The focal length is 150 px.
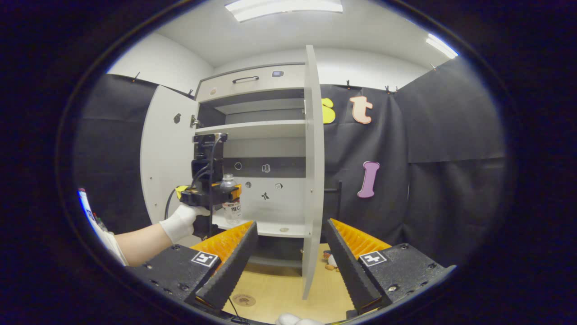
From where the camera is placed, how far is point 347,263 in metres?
0.072

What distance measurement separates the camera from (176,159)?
408 millimetres

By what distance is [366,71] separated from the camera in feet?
3.180

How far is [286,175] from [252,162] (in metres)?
0.196

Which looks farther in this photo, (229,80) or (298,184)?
(298,184)

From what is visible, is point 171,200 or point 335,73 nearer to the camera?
point 171,200

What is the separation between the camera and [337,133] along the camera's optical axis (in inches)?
37.94

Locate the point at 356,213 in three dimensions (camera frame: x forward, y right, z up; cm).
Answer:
(92.9, 49.7, -39.6)

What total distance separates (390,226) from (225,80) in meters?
1.543

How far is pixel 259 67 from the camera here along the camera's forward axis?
470mm

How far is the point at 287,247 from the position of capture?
2.199 ft

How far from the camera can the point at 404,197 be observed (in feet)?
2.771

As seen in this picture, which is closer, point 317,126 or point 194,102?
point 317,126

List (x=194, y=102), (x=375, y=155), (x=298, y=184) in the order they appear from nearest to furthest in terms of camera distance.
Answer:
(x=194, y=102), (x=298, y=184), (x=375, y=155)

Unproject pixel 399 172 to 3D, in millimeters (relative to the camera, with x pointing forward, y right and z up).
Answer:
(859, 841, -59)

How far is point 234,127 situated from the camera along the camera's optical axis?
1.624ft

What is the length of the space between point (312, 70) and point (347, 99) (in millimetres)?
932

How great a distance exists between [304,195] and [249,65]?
66.75 inches

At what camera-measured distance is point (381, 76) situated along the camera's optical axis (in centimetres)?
93.0

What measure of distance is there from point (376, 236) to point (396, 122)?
1.060m

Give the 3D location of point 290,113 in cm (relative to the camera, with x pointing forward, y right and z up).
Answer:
(74.4, 0.9, 32.1)

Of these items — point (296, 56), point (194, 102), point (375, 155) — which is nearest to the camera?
point (194, 102)

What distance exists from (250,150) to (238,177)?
0.177m
